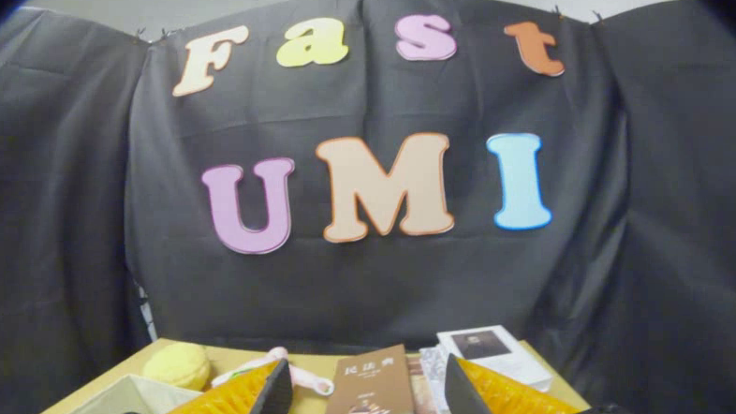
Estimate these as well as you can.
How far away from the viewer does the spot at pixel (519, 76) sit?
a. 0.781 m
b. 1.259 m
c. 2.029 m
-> a. 0.781 m
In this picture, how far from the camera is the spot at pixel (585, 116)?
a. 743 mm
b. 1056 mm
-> a. 743 mm
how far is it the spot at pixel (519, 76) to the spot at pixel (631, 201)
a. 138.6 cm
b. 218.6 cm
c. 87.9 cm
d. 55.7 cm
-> d. 55.7 cm
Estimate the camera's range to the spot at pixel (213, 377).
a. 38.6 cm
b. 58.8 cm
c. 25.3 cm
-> b. 58.8 cm
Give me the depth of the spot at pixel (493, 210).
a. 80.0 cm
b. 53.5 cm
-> a. 80.0 cm
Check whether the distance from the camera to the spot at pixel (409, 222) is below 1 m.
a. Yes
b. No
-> a. Yes
